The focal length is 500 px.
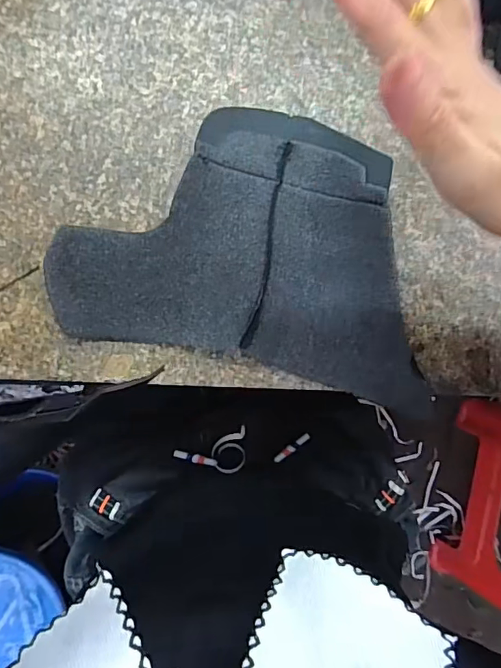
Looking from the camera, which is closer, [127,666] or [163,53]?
[127,666]

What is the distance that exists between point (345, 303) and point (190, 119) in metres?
0.157

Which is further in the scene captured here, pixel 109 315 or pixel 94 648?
pixel 109 315

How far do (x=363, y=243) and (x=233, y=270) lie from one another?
8.5 cm

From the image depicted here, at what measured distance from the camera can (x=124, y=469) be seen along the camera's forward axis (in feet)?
1.410

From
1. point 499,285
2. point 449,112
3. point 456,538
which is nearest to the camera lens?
point 449,112

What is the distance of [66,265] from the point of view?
0.308 metres

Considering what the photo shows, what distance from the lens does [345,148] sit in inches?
12.47

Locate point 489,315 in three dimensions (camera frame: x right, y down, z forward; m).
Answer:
(0.163, -0.013, 0.339)

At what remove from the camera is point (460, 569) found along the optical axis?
3.221ft

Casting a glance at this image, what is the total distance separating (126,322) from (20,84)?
165 millimetres

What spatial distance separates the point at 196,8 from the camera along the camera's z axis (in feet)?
1.064

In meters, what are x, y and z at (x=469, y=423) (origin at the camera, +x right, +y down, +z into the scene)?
(0.455, 0.185, 1.028)

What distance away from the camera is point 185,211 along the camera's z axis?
1.040ft

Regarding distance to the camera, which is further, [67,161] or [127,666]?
[67,161]

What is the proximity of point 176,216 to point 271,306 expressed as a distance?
84 millimetres

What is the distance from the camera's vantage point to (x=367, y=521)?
43.6 centimetres

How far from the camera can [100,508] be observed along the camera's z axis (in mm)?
418

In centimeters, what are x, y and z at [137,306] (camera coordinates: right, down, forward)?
(-7.2, -1.7, 31.6)

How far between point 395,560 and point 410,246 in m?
0.282

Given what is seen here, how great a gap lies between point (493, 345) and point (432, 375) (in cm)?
4.8

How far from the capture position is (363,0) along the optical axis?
0.562 feet

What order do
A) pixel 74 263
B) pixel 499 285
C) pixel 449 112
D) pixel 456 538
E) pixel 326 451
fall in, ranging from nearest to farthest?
pixel 449 112, pixel 74 263, pixel 499 285, pixel 326 451, pixel 456 538
